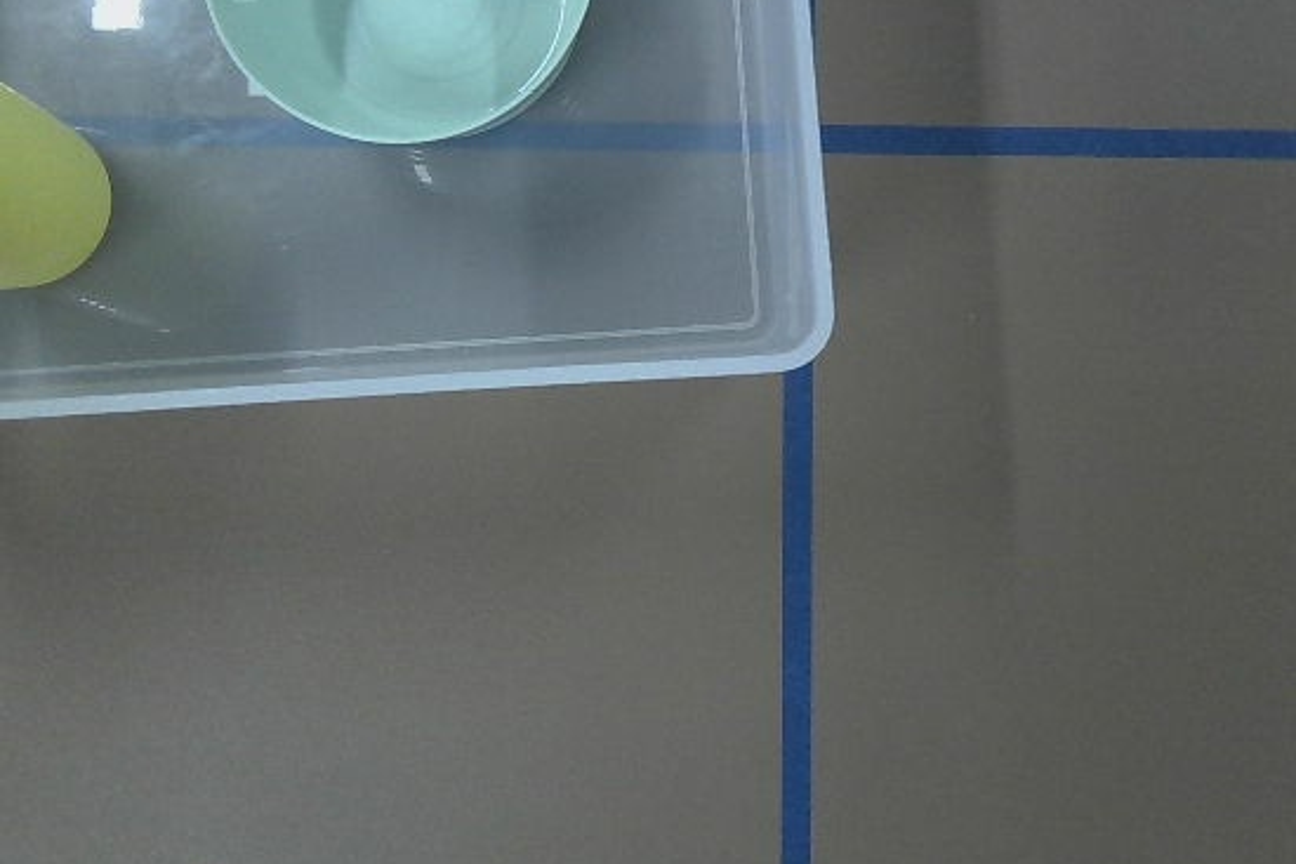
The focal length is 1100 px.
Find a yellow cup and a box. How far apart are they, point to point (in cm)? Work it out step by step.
Yellow cup: pixel (55, 184), depth ≈ 33.4 cm
Box: pixel (630, 231), depth ≈ 37.2 cm
Difference in the image plane ≈ 17.2 cm
Depth difference = 37.2 - 33.4 = 3.8 cm
Straight-line distance = sqrt(difference in the image plane^2 + depth difference^2) = sqrt(17.2^2 + 3.8^2) = 17.6 cm
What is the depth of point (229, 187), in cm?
37.0
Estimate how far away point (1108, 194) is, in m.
0.376
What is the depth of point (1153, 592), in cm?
37.0
